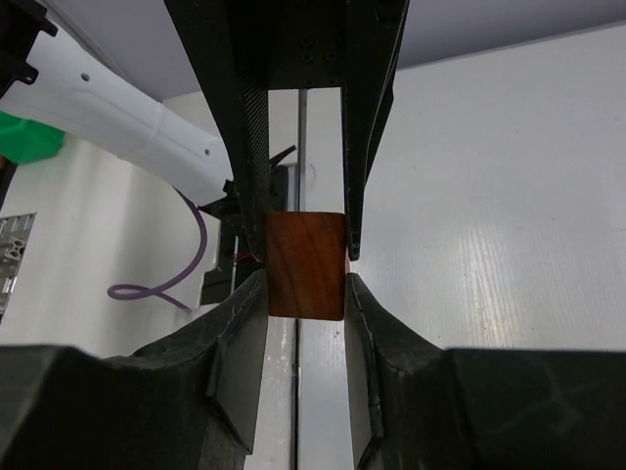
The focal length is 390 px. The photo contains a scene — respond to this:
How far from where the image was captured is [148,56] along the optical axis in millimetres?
645

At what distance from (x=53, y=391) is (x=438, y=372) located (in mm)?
33

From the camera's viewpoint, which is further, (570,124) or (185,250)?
(185,250)

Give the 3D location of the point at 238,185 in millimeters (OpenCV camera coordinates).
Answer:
(-28, -16, 130)

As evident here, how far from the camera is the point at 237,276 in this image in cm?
52.8

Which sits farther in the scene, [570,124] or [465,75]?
[465,75]

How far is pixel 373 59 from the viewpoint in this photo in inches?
4.30

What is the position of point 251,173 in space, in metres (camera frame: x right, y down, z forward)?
(-0.023, -0.020, 0.129)

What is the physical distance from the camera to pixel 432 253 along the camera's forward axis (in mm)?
477

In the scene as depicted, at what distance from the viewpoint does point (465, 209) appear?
0.488 m

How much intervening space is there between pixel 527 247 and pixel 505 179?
9.4cm

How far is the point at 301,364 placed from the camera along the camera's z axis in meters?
0.040

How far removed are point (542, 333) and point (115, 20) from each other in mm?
727

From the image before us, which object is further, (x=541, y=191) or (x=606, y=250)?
(x=541, y=191)

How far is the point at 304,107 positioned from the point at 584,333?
49.3 centimetres

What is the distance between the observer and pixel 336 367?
0.033m

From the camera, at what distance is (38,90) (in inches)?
11.07

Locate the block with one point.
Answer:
(306,264)
